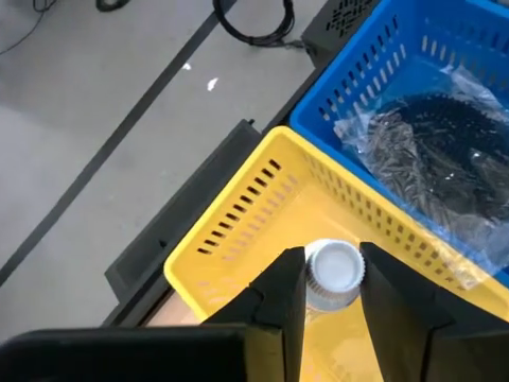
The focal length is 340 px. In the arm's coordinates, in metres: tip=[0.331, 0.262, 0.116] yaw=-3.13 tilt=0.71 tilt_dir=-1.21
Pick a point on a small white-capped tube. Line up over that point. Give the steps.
Small white-capped tube: pixel (334, 266)
Going straight down, the gripper lands at: (330, 254)
Error right in the image: about 0.005 m
Error up in the image: about -0.005 m
Image right, in the arm's axes = (cos(yaw), sin(yaw)) = (cos(-3.13), sin(-3.13)) = (-1.000, -0.012)
Image up, in the arm's axes = (-sin(yaw), cos(yaw)) = (0.012, -1.000)
Move = error right * image right + error up * image up = 0.005 * (-1.000, -0.012) + (-0.005) * (0.012, -1.000) = (-0.005, 0.005) m
New position = tip + move = (0.331, 0.262) + (-0.005, 0.005) = (0.326, 0.267) m
Length of the move = sqrt((-0.005)^2 + 0.005^2) = 0.007 m
Lined up to begin with (within 0.02 m)? 0.007 < 0.02, so yes
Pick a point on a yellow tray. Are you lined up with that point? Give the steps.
Yellow tray: pixel (234, 225)
Going straight down, the gripper lands at: (330, 254)
Error right in the image: about -0.078 m
Error up in the image: about 0.033 m
Image right, in the arm's axes = (cos(yaw), sin(yaw)) = (cos(-3.13), sin(-3.13)) = (-1.000, -0.012)
Image up, in the arm's axes = (-sin(yaw), cos(yaw)) = (0.012, -1.000)
Move = error right * image right + error up * image up = -0.078 * (-1.000, -0.012) + 0.033 * (0.012, -1.000) = (0.078, -0.032) m
New position = tip + move = (0.331, 0.262) + (0.078, -0.032) = (0.409, 0.230) m
Length of the move = sqrt(0.078^2 + (-0.032)^2) = 0.084 m
Lined up (within 0.02 m)? 0.084 >= 0.02, so no
